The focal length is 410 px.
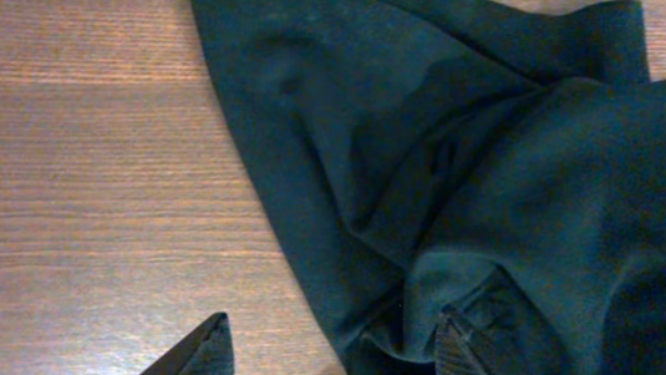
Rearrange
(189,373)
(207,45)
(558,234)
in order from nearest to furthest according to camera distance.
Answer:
1. (189,373)
2. (558,234)
3. (207,45)

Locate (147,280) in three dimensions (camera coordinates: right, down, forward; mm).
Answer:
(-110, 55, 240)

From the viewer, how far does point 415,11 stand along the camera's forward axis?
233 millimetres

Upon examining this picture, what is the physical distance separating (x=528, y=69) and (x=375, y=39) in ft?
0.307

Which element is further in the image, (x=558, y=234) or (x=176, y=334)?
(x=176, y=334)

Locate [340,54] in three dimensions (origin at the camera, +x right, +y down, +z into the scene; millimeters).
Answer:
(4, -76, 231)

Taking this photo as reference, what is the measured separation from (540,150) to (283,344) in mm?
184

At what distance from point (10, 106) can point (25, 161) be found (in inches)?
1.23

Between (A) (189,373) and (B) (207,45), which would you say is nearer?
(A) (189,373)

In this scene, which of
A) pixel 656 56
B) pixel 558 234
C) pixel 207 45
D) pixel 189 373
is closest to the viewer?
pixel 189 373

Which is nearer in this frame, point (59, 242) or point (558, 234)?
point (558, 234)

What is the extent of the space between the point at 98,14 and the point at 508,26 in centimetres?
23.4

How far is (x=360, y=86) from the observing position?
23.3 cm

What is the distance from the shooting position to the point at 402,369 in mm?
235

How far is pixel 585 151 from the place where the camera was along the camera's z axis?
205mm

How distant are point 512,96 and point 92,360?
293 millimetres

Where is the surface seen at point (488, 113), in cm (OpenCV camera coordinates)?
(8.8, -4.1, 22.7)

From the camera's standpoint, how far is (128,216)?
0.236m

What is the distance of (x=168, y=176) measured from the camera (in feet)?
0.772

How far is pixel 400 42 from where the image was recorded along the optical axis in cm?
23.1

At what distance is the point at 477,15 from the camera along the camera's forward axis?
0.236 m

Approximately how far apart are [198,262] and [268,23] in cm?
14.4

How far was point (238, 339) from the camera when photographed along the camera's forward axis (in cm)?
24.6
